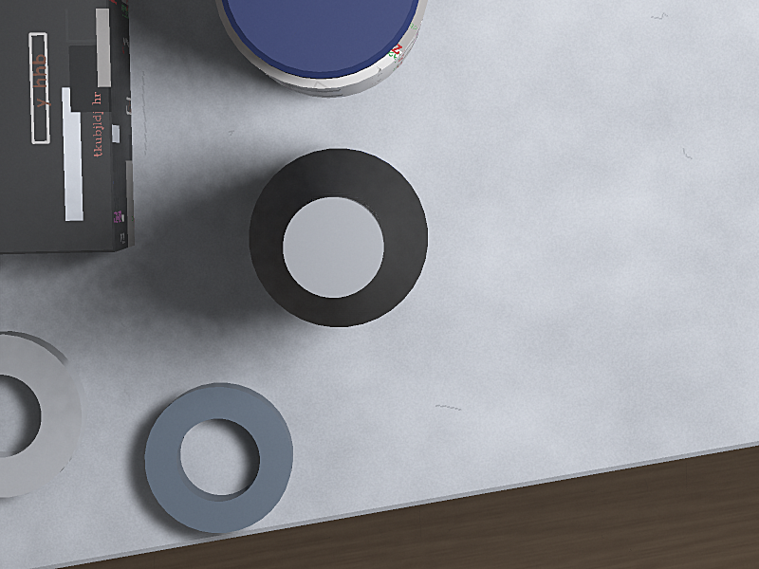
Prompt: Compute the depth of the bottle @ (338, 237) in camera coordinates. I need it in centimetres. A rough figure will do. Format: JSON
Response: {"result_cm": 75}

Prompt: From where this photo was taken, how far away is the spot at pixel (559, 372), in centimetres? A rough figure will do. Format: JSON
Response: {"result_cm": 98}

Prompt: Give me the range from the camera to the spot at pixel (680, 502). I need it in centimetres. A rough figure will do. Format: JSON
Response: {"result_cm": 179}

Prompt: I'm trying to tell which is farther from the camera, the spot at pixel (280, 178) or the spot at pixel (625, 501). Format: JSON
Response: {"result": "spot at pixel (625, 501)"}

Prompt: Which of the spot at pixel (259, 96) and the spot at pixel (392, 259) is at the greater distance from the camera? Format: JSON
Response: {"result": "spot at pixel (259, 96)"}

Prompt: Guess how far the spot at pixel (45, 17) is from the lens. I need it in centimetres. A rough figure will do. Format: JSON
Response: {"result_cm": 90}

